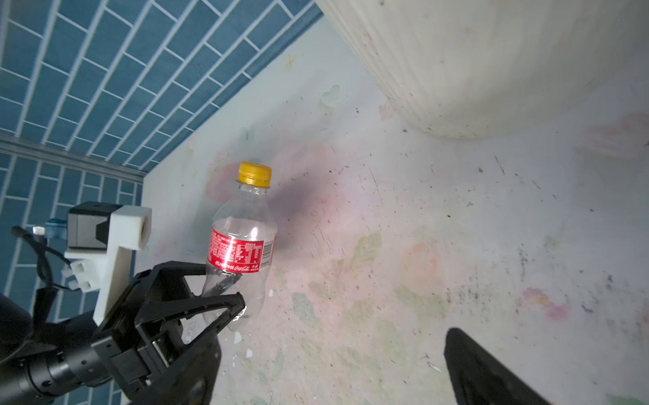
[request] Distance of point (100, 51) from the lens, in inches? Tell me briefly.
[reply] It's 16.4 in away.
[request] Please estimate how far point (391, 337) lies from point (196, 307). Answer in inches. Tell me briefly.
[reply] Close to 7.5 in.
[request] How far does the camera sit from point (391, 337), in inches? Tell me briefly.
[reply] 9.4 in.
